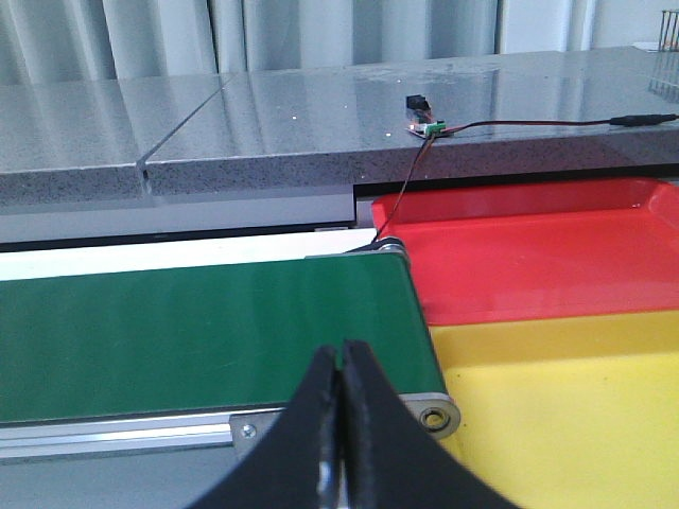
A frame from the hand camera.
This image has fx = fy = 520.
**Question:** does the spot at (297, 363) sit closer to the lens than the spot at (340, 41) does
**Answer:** yes

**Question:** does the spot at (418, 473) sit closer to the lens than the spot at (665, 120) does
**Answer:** yes

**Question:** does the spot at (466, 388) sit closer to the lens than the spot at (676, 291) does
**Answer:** yes

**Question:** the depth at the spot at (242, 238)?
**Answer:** Looks like 60.4 cm.

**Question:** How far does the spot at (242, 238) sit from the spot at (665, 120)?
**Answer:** 47.4 cm

